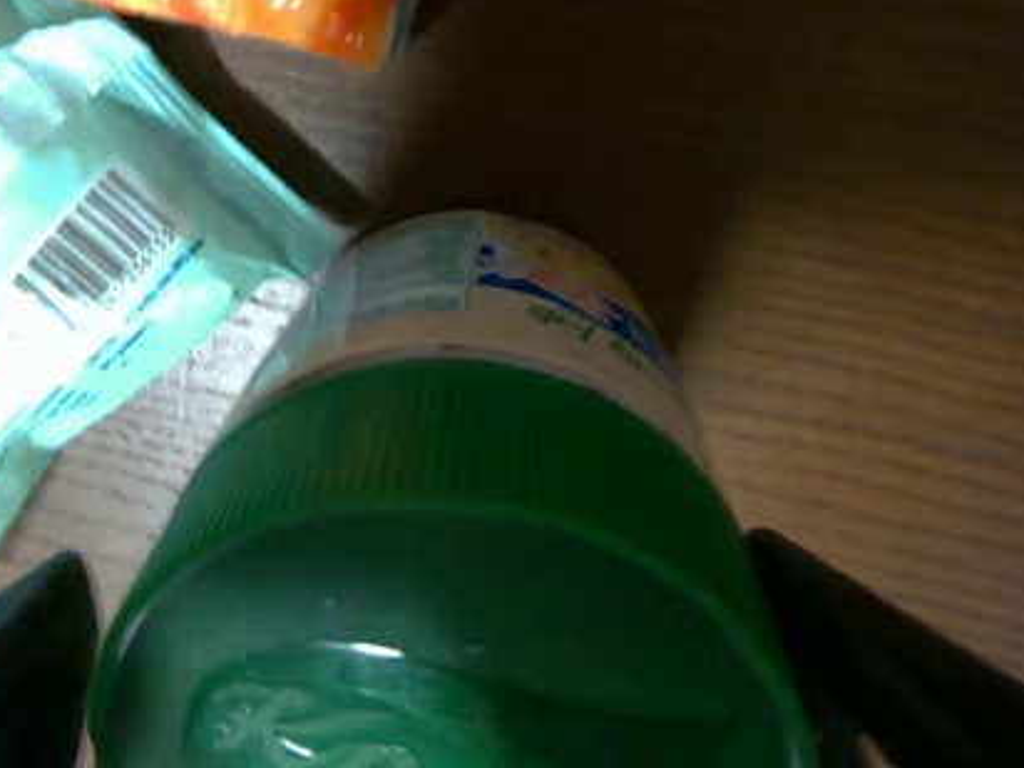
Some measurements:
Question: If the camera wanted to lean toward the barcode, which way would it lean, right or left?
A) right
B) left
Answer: B

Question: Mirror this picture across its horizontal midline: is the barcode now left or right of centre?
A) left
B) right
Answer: A

